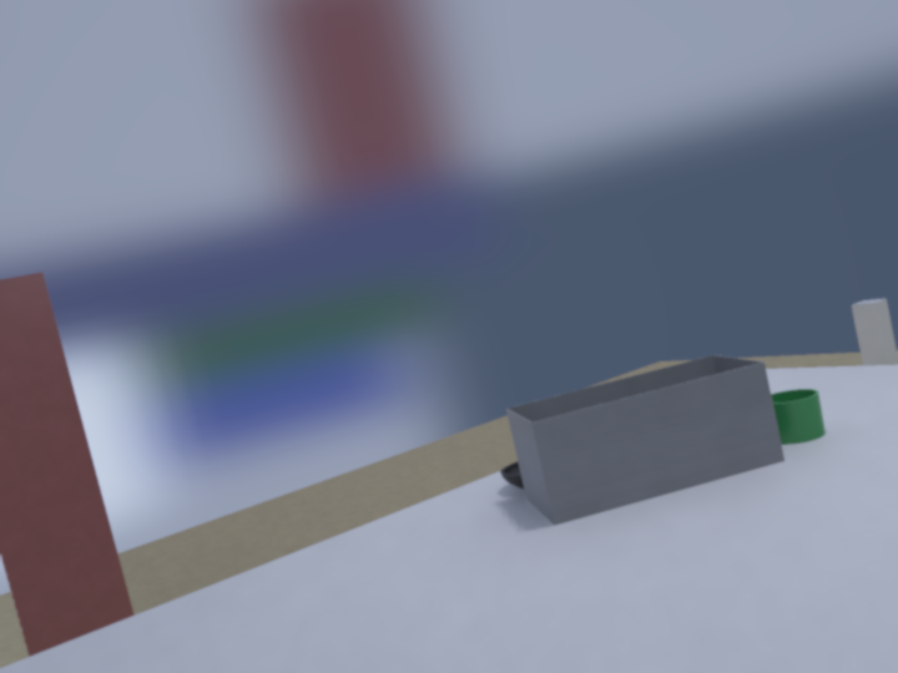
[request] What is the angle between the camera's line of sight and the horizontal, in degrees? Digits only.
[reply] 4
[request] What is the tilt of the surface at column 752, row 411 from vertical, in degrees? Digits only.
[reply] 0
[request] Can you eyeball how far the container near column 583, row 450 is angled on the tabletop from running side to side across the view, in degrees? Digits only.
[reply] 9
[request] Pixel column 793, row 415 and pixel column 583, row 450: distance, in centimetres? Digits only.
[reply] 30
